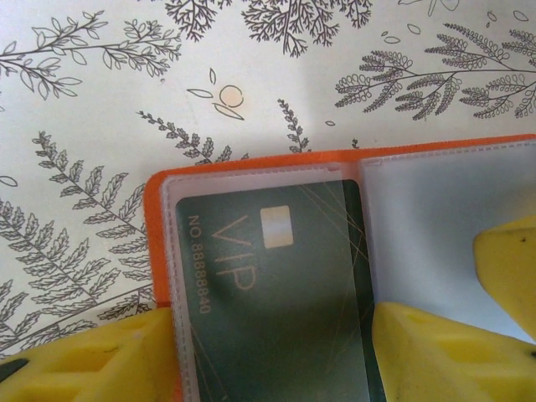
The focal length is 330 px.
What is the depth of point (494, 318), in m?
0.100
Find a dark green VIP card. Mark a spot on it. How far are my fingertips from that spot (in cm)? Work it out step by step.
Where the fingertips would meet: pixel (277, 320), depth ≈ 9.4 cm
Dark green VIP card: pixel (285, 285), depth ≈ 8.9 cm
Ahead = object depth - fingertip depth = 8.9 - 9.4 = -0.5 cm
Right of the fingertips ≈ 0.2 cm
Down from the fingertips ≈ -1.2 cm
Total distance = √(ahead² + right² + down²) = √((-0.5)² + 0.2² + (-1.2)²) = 1.3 cm
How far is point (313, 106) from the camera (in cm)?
10.9
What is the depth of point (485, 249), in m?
0.082
